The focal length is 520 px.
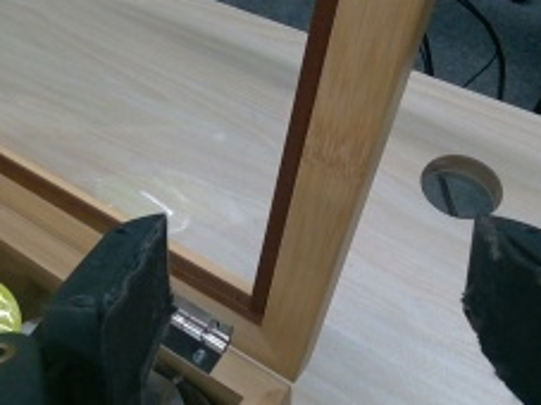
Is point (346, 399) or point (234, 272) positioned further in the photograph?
point (346, 399)

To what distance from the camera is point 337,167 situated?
13.4 centimetres

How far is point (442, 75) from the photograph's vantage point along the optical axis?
1313 millimetres

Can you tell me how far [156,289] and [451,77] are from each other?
53.29 inches

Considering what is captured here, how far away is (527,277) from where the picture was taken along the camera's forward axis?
77 millimetres

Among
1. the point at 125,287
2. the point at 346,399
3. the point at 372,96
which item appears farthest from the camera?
the point at 346,399

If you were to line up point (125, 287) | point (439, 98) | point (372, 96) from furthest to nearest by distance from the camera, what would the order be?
point (439, 98)
point (372, 96)
point (125, 287)

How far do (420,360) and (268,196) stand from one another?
0.145m

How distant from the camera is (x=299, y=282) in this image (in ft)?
0.527

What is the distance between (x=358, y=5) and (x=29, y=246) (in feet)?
0.557

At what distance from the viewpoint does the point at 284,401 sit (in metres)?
0.183

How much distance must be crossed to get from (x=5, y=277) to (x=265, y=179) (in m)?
0.146

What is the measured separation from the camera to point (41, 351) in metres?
0.065

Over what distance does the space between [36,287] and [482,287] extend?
0.199 metres

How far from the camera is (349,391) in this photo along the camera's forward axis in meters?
0.252

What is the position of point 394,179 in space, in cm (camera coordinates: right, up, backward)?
(7.8, 1.4, -32.7)

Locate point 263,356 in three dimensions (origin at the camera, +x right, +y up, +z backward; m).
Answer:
(-0.003, -0.055, -0.186)

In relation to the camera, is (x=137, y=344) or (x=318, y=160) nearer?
(x=137, y=344)

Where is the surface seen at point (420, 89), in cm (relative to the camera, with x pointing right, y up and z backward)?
(10.8, 8.2, -37.4)

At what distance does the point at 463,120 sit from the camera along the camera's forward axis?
1.167 ft

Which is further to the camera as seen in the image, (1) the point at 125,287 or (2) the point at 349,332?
(2) the point at 349,332

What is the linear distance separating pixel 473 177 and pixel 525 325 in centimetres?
27.2

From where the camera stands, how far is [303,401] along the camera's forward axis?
0.250 meters
